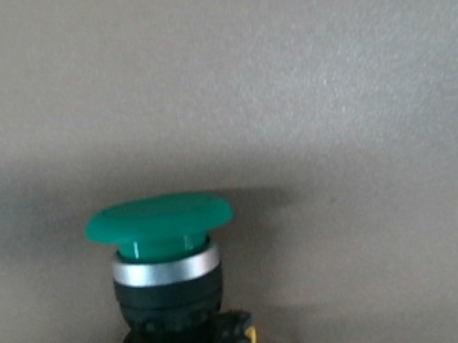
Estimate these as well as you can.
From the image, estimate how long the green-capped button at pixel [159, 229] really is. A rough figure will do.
4 cm
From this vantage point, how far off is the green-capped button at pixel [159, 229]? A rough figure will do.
12 cm
